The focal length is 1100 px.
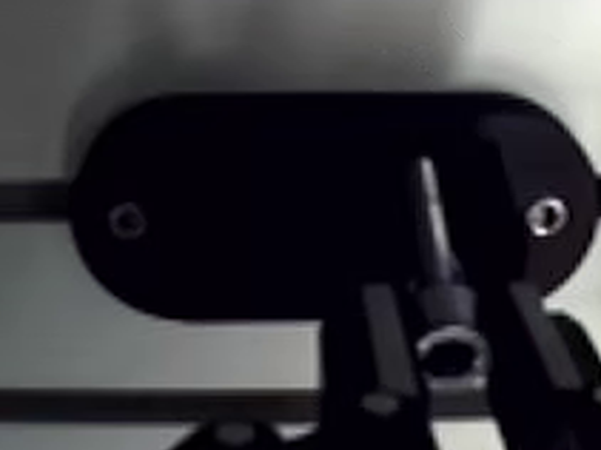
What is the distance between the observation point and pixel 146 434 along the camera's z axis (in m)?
0.24

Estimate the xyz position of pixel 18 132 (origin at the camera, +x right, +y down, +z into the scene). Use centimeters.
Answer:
(-5.6, -1.8, 21.2)

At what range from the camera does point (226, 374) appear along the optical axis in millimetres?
238

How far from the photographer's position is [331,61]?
210 millimetres

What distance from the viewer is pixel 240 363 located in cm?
23.6

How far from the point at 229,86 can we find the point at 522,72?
0.06 metres

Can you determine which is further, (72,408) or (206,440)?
(72,408)

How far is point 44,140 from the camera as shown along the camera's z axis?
213mm

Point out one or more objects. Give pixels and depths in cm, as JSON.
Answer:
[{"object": "flat black oval plate", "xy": [226, 183], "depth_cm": 20.6}, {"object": "small screw", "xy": [129, 220], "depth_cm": 20.8}]

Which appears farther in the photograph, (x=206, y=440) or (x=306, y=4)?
(x=306, y=4)

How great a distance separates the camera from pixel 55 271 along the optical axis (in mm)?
225

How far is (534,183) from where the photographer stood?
0.21 meters

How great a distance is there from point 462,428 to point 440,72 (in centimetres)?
8.4

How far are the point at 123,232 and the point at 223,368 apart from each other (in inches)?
1.76

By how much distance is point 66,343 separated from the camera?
232 millimetres

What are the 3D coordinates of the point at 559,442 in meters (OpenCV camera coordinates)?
(0.034, 0.029, 0.140)

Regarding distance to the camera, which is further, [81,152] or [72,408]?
[72,408]
